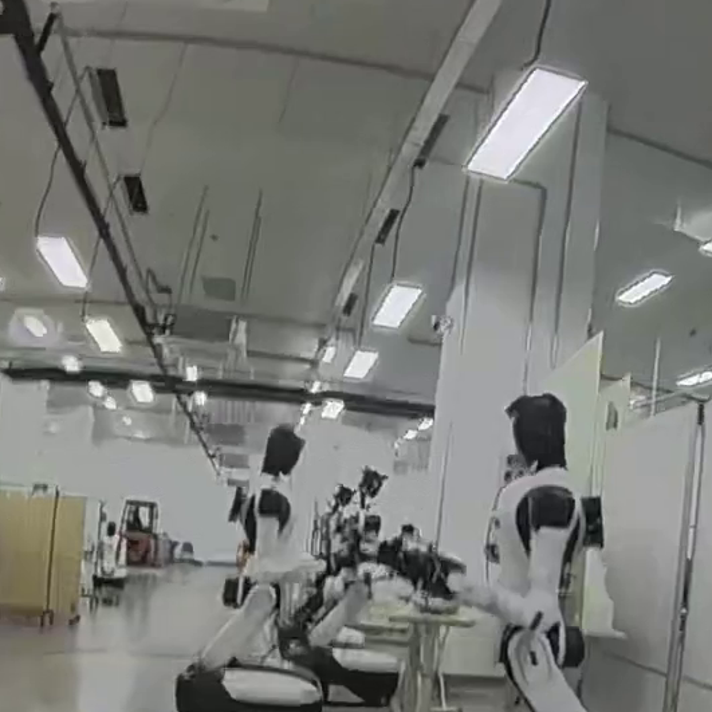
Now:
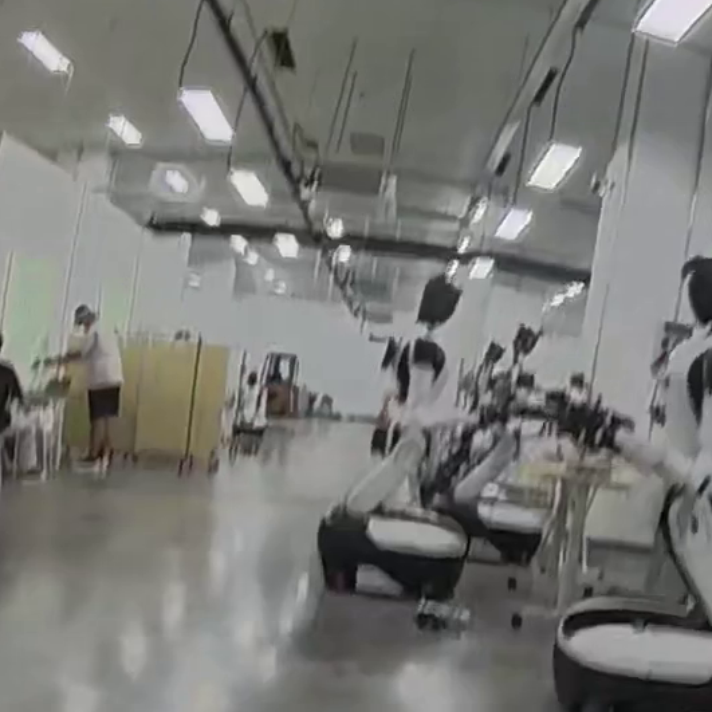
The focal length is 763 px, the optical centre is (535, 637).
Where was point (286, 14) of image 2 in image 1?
[139, 158]
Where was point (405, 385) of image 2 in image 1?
[253, 537]
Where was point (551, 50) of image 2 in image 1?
[391, 190]
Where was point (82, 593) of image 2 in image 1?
out of view
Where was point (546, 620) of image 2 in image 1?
out of view
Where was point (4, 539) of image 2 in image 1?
out of view
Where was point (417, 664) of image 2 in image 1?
out of view
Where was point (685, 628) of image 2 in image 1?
out of view
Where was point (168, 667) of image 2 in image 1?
out of view
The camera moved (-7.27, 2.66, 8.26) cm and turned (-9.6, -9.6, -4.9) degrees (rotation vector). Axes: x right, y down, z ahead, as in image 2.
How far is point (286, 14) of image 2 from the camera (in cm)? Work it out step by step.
Same point in image 1: (139, 158)
Lens distortion: too large to triangulate
Estimated depth ≈ 584.5 cm
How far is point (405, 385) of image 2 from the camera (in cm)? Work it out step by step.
Same point in image 1: (253, 537)
Lens distortion: too large to triangulate
Estimated depth ≈ 340.9 cm
